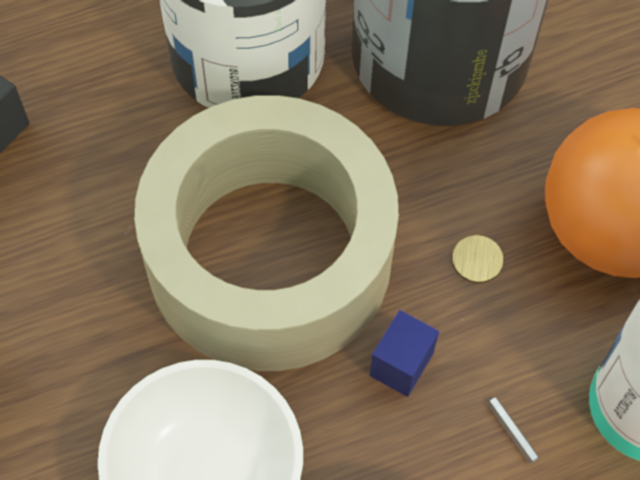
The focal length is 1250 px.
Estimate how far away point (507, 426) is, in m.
0.525
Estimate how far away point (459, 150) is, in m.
0.588
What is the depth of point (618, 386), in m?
0.489
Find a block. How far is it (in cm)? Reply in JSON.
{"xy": [403, 353], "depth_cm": 51.5}
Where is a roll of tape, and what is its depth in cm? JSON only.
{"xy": [252, 157], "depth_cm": 55.7}
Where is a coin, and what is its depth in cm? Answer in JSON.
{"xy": [477, 259], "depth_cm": 56.1}
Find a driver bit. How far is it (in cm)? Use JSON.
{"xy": [513, 430], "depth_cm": 52.3}
